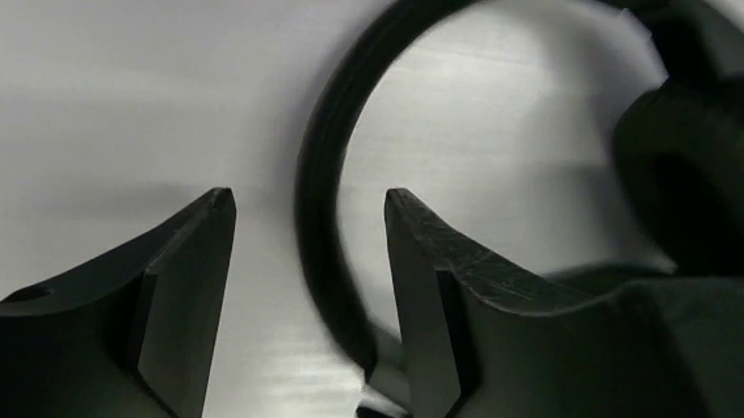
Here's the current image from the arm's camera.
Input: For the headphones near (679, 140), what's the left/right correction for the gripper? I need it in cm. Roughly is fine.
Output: 11 centimeters right.
